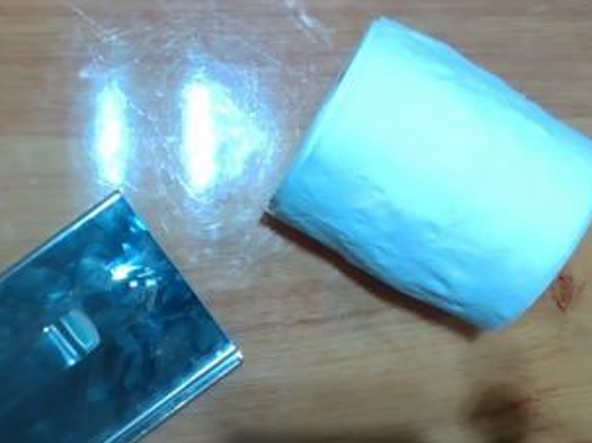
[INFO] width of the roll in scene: 0.11 meters
